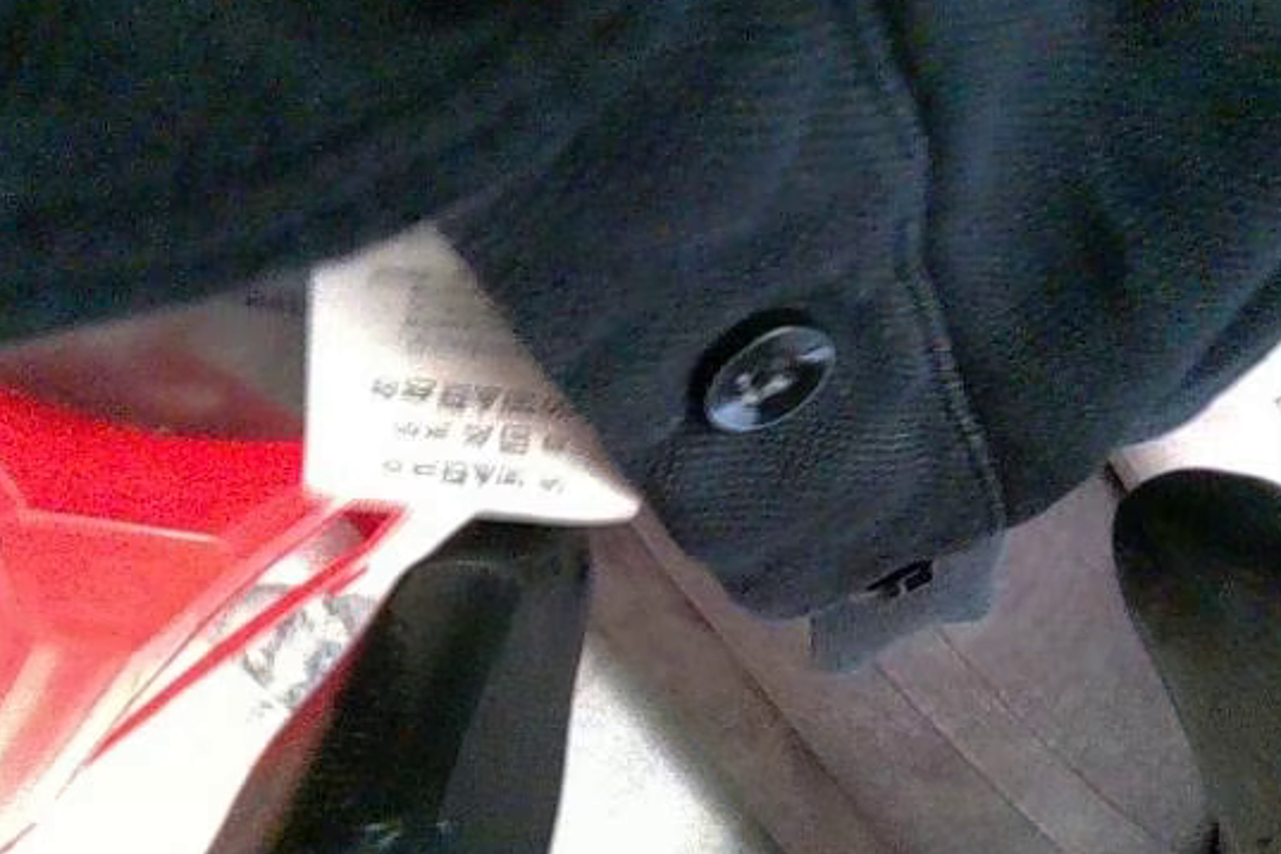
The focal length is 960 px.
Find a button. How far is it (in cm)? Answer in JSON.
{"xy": [769, 380], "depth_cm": 7.8}
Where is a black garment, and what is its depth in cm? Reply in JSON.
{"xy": [1050, 196], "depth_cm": 7.7}
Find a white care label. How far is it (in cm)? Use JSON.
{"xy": [435, 418], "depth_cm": 8.0}
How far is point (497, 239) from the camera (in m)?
0.067
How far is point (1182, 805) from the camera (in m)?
0.574
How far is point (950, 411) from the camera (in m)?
0.085
